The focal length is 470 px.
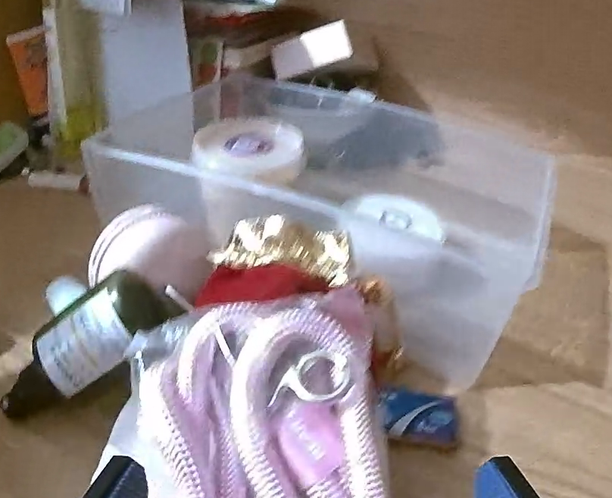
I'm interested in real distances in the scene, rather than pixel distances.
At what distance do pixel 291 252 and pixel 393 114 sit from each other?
6.73 inches

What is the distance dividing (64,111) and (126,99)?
63 millimetres

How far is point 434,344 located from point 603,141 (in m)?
0.29

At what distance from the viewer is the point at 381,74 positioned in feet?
1.39

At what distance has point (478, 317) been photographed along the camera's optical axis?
0.19 metres

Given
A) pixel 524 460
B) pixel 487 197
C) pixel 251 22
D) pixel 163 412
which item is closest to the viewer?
pixel 163 412

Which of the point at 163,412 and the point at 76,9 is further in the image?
the point at 76,9

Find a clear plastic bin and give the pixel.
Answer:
(466,261)

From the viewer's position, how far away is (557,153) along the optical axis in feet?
1.25

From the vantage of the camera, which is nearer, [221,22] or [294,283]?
[294,283]

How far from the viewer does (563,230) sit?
0.35 m

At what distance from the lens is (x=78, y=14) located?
0.36 metres

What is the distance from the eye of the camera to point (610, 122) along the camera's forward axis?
1.115 feet

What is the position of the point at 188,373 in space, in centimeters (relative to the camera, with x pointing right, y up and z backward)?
(-3.7, -3.8, -14.1)

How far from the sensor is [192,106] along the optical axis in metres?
0.33

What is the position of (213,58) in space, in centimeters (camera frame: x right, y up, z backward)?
(-7.7, 16.5, -37.2)

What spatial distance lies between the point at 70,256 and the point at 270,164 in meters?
0.15

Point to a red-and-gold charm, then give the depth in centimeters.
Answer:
(285, 261), 19.5 centimeters

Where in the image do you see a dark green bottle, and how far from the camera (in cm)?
[88,331], 16.4 cm

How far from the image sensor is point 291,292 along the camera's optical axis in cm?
18.2
